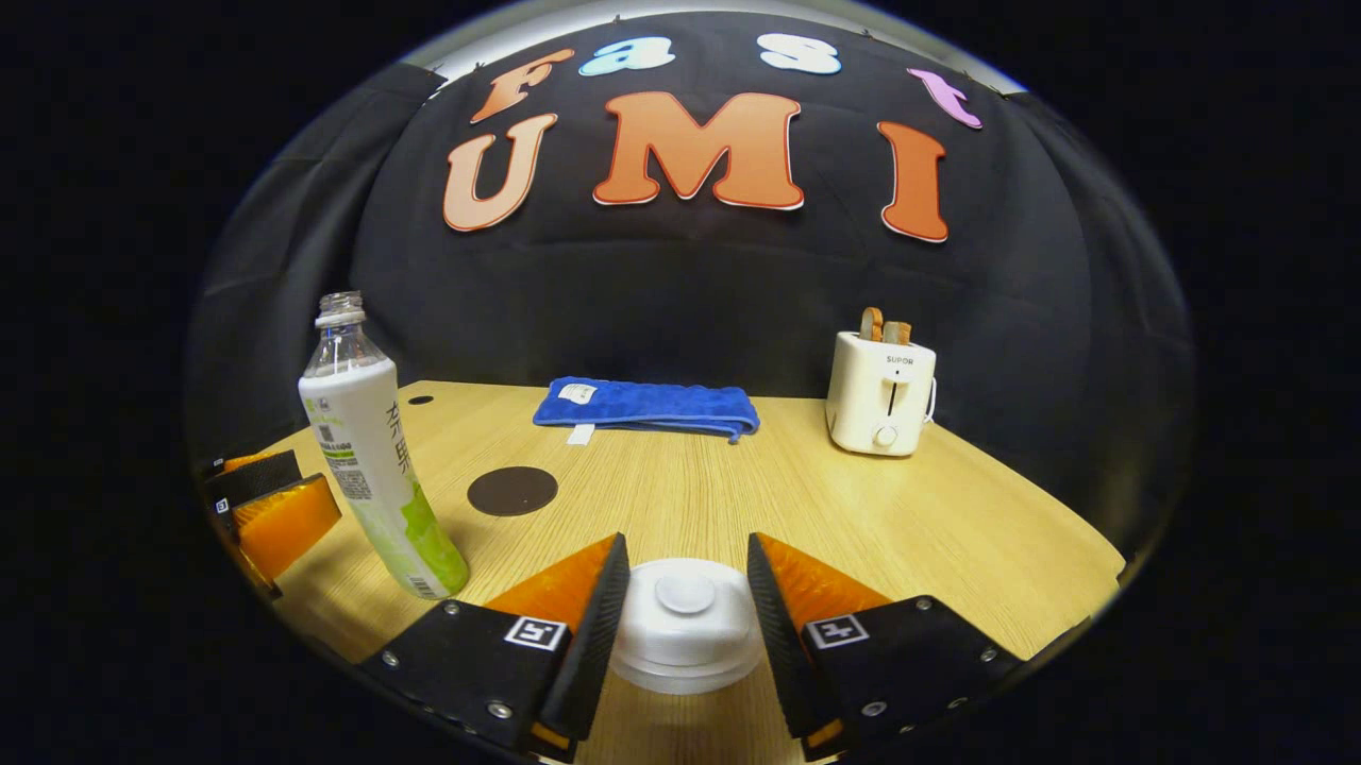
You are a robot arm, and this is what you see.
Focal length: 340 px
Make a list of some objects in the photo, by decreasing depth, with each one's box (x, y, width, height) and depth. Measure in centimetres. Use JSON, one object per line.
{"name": "blue towel", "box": [533, 377, 226, 66], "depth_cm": 54.2}
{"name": "orange letter", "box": [443, 114, 114, 118], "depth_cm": 52.9}
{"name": "bread slice", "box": [859, 307, 25, 34], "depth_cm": 49.1}
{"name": "white toaster", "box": [825, 332, 111, 124], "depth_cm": 41.1}

